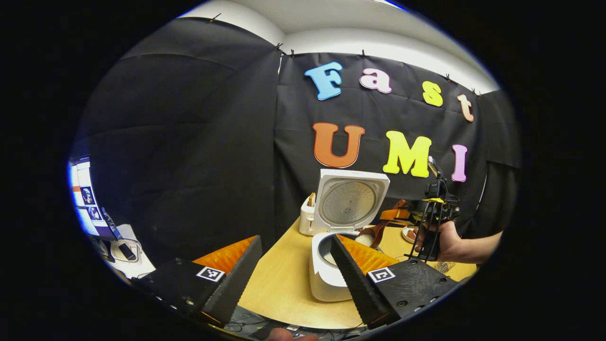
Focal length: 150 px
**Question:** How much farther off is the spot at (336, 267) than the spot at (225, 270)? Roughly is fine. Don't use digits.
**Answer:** twenty-two centimetres

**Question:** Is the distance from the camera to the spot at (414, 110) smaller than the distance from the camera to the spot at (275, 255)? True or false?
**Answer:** false

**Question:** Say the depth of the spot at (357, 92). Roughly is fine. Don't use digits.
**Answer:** seventy-eight centimetres

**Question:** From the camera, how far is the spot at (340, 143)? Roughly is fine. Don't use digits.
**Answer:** eighty-six centimetres

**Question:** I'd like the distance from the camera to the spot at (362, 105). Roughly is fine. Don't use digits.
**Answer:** seventy-nine centimetres

